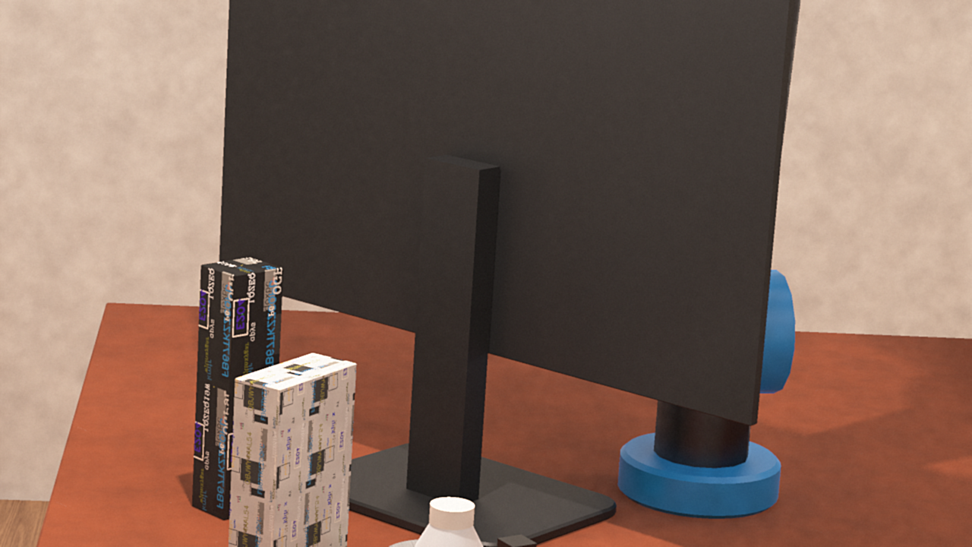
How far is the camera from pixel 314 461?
69.07 inches

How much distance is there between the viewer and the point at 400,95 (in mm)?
2012

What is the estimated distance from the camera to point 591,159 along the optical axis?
189.9 cm

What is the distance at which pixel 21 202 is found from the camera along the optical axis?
160.92 inches

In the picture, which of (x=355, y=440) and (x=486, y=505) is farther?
(x=355, y=440)

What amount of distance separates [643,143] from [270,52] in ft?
1.26

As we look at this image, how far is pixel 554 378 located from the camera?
2.41m

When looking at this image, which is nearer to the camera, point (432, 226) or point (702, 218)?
point (702, 218)

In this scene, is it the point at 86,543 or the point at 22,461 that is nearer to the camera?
the point at 86,543

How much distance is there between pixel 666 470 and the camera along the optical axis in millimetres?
2039

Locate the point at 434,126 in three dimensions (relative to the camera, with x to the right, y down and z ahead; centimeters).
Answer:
(-4.0, -11.6, 199.4)

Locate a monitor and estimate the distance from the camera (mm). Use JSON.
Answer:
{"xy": [515, 208], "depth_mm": 1953}

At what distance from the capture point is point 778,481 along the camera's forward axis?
207.7cm

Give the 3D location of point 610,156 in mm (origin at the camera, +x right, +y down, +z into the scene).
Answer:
(92, -87, 1888)

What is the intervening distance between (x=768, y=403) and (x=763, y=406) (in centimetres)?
1.5

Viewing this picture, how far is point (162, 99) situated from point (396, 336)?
163.0 cm

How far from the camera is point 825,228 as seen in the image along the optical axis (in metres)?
4.20

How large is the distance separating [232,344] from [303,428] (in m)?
0.21
